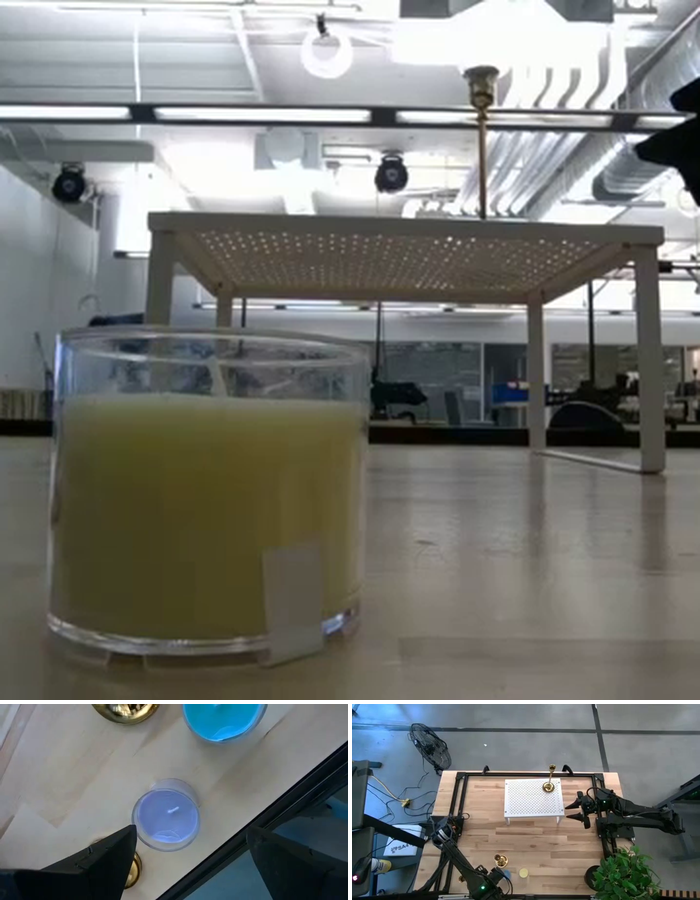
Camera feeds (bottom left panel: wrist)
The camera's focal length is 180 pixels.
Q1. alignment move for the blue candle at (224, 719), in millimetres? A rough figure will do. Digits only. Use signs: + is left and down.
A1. -21, -67

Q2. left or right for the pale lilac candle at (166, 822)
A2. left

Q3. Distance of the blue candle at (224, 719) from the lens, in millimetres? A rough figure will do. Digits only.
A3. 112

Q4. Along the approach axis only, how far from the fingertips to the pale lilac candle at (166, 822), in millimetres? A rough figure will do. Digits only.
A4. 30

